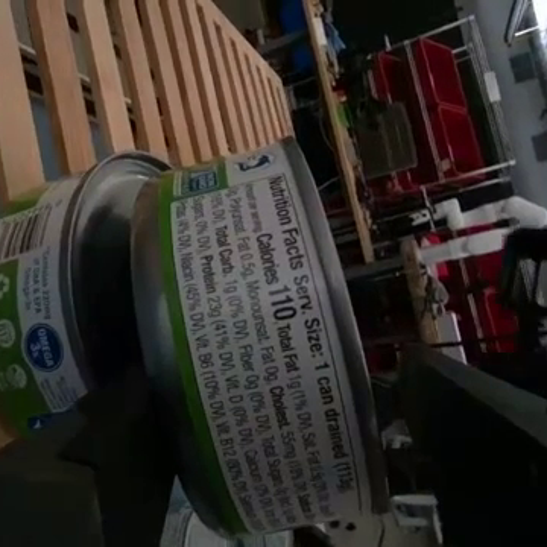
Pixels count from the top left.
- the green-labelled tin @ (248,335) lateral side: left
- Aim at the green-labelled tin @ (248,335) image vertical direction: up
